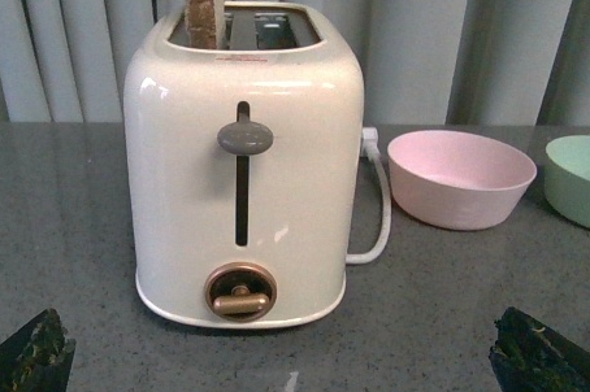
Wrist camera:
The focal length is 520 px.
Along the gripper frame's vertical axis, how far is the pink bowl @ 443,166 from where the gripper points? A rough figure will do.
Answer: Down by 14cm.
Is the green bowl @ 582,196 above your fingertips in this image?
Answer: Yes.
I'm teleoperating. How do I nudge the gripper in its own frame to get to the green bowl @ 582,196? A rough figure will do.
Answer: Right by 28cm; down by 13cm; forward by 28cm.
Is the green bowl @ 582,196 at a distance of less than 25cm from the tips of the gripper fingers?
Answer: No.
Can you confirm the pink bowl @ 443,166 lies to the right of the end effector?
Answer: Yes.
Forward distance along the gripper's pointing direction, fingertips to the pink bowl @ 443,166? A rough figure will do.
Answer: 36cm.
